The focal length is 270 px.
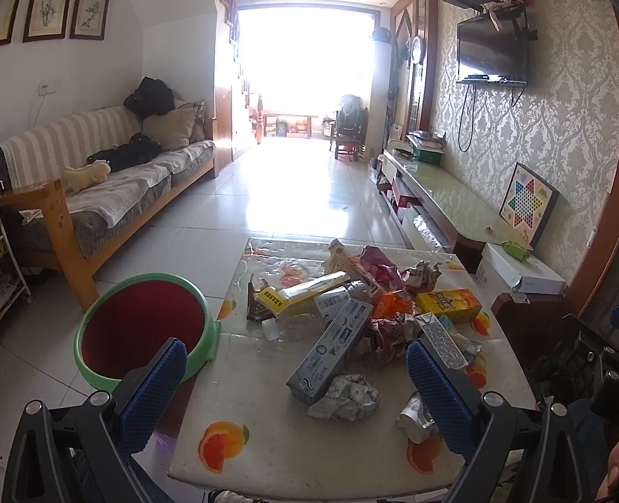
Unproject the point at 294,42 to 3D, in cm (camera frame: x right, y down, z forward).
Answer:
(-19.0, -332.2, 340.7)

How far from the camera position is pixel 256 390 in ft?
1.042

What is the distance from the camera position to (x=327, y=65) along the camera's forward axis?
3.669m

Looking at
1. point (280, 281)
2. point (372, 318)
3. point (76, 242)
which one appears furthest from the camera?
point (76, 242)

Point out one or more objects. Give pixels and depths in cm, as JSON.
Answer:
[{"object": "crumpled grey paper ball", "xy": [344, 396], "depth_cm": 27.9}, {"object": "narrow yellow box", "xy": [304, 292], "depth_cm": 41.6}, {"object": "long grey-blue toothpaste carton", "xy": [332, 351], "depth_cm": 31.4}, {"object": "white fruit-printed tabletop", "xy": [278, 452], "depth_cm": 24.7}]

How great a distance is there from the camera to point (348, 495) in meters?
0.203

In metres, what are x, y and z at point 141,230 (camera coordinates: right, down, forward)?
(-1.066, -0.145, 1.513)

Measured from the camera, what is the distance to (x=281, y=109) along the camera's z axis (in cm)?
438.7

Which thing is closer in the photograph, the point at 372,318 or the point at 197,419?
the point at 197,419

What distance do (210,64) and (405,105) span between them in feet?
6.559

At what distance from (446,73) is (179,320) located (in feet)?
7.592

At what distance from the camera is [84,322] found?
0.328 m

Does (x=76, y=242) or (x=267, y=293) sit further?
(x=76, y=242)

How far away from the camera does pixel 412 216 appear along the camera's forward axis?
1.422m

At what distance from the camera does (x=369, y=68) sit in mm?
2837

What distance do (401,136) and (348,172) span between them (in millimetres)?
719

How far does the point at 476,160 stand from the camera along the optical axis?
1374 millimetres

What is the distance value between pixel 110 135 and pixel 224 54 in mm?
1465
